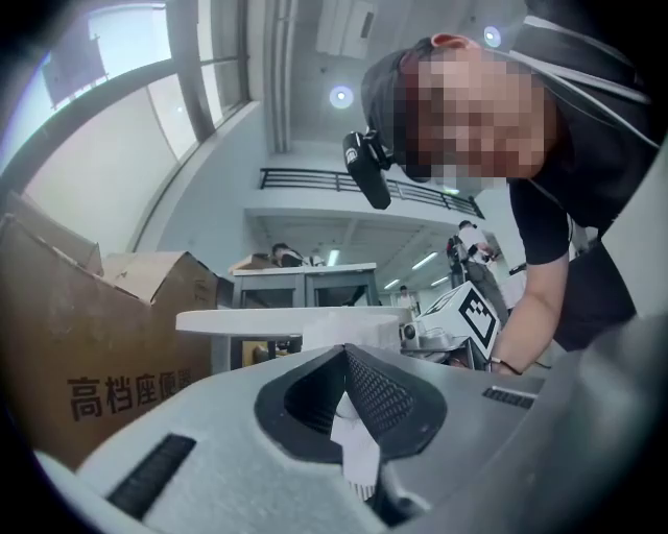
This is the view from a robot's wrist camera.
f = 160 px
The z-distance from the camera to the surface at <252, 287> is 80cm.
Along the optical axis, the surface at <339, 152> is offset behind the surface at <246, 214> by 91cm.
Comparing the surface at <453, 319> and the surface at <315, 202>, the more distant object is the surface at <315, 202>.
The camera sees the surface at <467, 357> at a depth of 11cm.
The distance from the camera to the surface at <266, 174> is 314cm.
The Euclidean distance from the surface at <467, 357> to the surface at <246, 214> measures 331cm.
